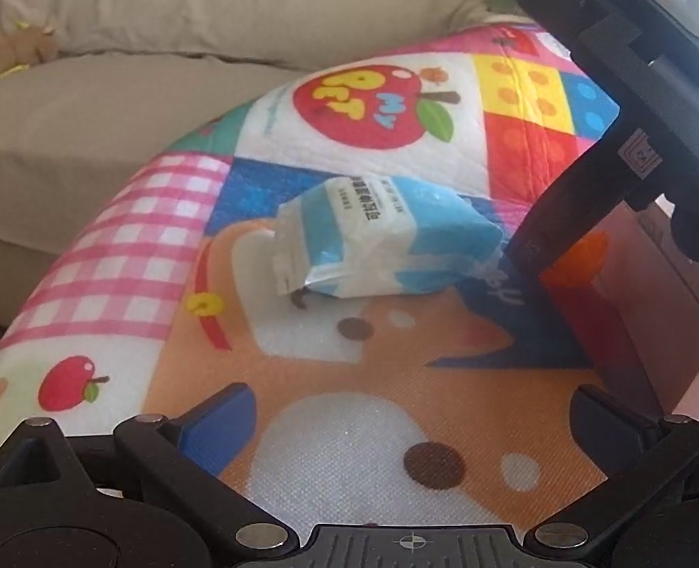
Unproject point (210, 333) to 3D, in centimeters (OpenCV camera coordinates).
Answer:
(-6.0, 2.1, 21.2)

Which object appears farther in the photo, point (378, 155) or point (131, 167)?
point (131, 167)

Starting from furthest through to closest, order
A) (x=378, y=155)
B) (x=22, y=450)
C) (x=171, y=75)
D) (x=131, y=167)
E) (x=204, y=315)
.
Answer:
1. (x=171, y=75)
2. (x=131, y=167)
3. (x=378, y=155)
4. (x=204, y=315)
5. (x=22, y=450)

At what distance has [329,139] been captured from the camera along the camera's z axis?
1.244 feet

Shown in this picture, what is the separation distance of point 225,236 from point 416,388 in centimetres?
13.9

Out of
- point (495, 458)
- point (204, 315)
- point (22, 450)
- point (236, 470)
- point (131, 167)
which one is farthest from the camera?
point (131, 167)

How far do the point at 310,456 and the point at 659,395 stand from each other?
16.6 centimetres

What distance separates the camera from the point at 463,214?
9.97 inches

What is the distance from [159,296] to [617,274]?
0.256 m

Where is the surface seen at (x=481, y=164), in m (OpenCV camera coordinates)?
(0.107, -0.098, 0.399)

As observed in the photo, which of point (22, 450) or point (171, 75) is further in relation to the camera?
point (171, 75)

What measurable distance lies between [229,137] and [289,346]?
21.6 centimetres

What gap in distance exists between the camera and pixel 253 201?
317 millimetres

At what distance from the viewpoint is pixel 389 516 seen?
0.151 meters

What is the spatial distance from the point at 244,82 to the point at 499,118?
2.090 feet

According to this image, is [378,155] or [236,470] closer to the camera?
[236,470]

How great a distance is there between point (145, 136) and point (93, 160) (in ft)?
0.269

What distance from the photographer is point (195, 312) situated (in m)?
0.222

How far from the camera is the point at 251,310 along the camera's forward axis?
23.1 cm

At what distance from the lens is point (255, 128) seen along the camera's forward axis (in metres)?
0.377

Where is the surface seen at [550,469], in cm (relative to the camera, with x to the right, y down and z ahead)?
(7.5, 7.2, 17.4)

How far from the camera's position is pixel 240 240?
0.906 ft

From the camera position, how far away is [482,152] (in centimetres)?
40.4
